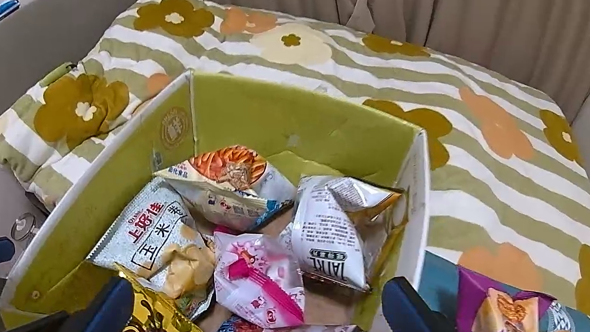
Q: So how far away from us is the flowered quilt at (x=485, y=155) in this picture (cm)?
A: Maybe 60.8 cm.
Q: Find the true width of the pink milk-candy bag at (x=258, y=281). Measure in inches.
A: Maybe 2.6 in.
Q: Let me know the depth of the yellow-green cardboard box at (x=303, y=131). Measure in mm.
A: Estimated at 320 mm.
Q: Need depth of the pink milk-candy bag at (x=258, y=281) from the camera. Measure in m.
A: The camera is 0.211 m from the pink milk-candy bag at (x=258, y=281).
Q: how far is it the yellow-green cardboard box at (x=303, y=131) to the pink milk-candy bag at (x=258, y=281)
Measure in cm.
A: I'd say 18.0 cm.
